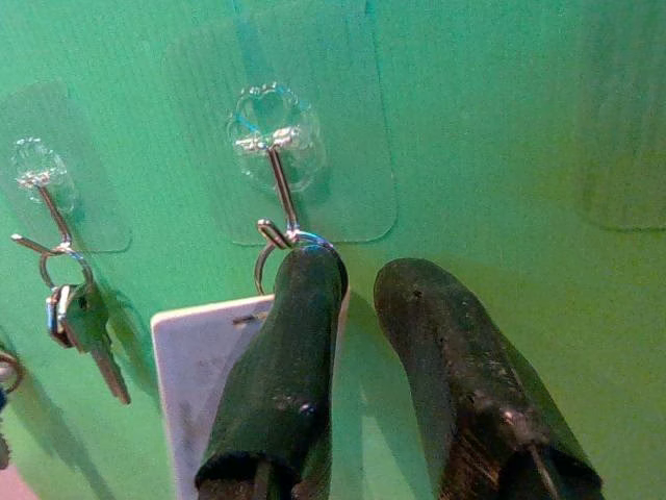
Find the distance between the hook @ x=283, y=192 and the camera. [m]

~0.112 meters

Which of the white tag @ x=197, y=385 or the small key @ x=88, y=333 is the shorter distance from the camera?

The white tag

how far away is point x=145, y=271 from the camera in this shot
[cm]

~15.1 centimeters

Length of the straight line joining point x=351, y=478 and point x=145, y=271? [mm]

~108 millimeters

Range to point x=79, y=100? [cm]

~12.5 centimeters

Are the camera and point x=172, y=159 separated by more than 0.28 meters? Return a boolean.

False

